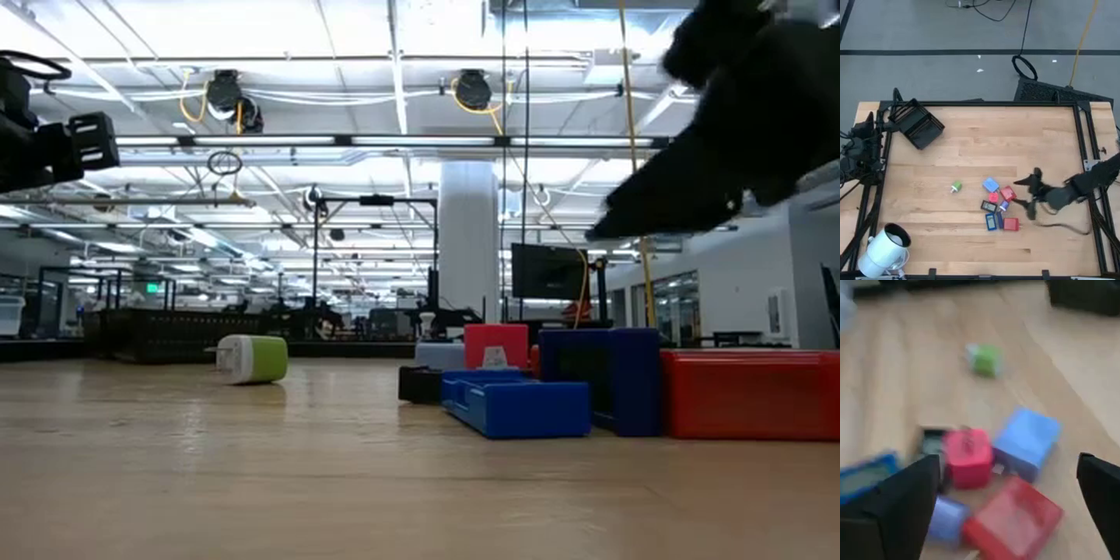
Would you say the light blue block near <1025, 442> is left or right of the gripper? Right
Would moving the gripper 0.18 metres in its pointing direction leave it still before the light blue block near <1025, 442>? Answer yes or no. No
